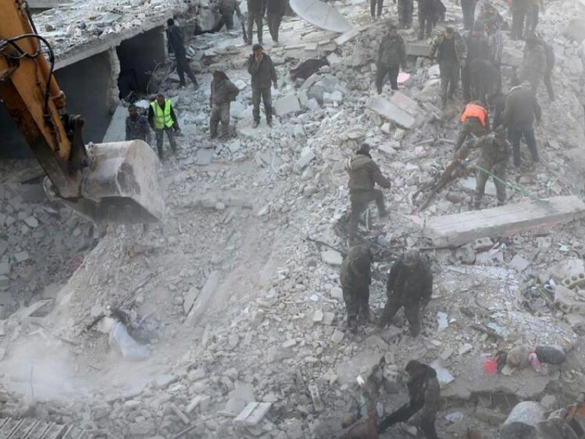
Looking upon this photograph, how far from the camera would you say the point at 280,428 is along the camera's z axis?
302 inches

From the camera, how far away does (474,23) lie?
44.3ft

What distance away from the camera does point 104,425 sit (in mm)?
7604

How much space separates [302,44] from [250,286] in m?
7.39

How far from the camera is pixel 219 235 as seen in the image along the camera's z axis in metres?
11.3

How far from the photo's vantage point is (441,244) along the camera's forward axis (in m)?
9.94

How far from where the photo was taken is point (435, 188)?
35.7 feet

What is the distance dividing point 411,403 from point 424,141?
5.47 metres

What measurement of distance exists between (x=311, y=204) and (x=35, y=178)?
524 centimetres

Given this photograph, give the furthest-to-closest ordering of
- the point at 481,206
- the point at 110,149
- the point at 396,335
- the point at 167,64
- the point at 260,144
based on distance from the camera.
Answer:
1. the point at 167,64
2. the point at 260,144
3. the point at 481,206
4. the point at 396,335
5. the point at 110,149

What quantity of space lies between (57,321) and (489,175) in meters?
6.18

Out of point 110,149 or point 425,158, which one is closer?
point 110,149

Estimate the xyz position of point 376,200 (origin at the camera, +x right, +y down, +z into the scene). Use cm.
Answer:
(112, -25, 1017)

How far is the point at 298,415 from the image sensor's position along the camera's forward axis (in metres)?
7.84

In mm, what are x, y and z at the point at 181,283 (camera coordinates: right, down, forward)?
(-1516, 882, 10577)

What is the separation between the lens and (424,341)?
8.61m

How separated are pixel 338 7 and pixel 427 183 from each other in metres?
7.93

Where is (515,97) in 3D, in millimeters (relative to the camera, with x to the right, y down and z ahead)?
(3175, -1741, 10876)

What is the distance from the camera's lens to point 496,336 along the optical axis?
28.2 ft

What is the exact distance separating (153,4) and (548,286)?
10481 millimetres

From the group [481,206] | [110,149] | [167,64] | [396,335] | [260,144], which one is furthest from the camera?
[167,64]

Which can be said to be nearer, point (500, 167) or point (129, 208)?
point (129, 208)
